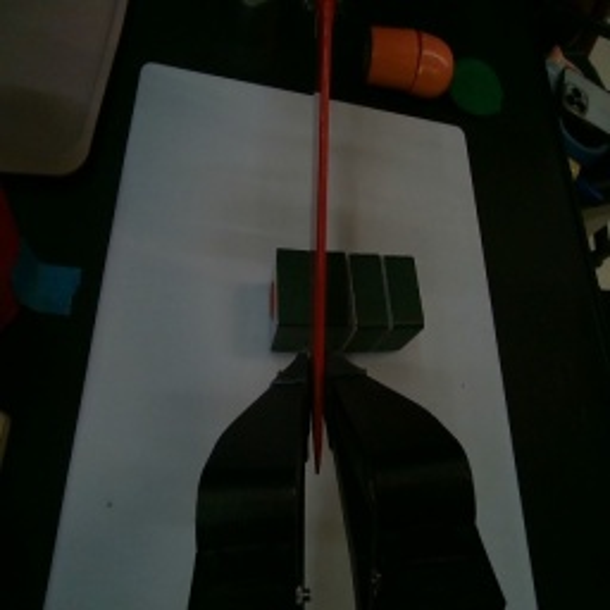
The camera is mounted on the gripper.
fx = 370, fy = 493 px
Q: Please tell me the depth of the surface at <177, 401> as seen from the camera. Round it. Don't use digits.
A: Twenty centimetres.
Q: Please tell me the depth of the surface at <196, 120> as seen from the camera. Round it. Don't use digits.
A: Twenty-six centimetres.
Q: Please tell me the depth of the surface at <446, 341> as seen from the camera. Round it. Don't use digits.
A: Twenty-four centimetres.
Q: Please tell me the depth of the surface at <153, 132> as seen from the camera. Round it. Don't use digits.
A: Twenty-six centimetres.
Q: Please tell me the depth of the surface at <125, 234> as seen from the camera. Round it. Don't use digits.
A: Twenty-three centimetres.
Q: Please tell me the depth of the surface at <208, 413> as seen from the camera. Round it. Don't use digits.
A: Twenty centimetres.
